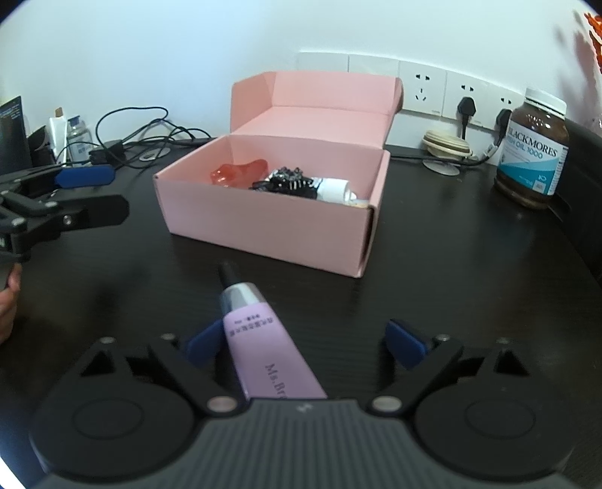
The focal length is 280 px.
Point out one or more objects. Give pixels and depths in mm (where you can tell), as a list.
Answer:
- black hair clip [288,182]: 217 mm
- fish-oil bottle [534,151]
- pink box [263,222]: 189 mm
- purple tube [263,346]: 108 mm
- white tube [335,189]: 231 mm
- desk [452,263]: 206 mm

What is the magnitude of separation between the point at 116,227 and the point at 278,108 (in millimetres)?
252

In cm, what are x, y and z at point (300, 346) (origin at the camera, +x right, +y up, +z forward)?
(-0.1, -5.0, 15.2)

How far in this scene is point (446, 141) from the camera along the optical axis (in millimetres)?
372

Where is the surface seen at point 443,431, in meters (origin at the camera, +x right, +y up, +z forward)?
(0.029, -0.036, 0.043)

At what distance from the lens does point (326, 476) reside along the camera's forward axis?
0.037 metres

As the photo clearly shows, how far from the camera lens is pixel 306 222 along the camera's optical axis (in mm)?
176

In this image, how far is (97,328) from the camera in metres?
0.152

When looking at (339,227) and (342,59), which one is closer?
(339,227)

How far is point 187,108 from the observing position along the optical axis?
46.8 cm

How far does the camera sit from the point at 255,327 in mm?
113

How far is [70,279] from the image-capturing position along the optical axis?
18.7 centimetres

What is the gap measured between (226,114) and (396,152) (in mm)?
321

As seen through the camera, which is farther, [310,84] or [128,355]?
[310,84]

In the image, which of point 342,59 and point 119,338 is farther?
point 342,59

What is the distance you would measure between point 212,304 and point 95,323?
92 millimetres

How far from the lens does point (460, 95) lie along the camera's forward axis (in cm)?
36.6

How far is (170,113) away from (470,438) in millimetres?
631
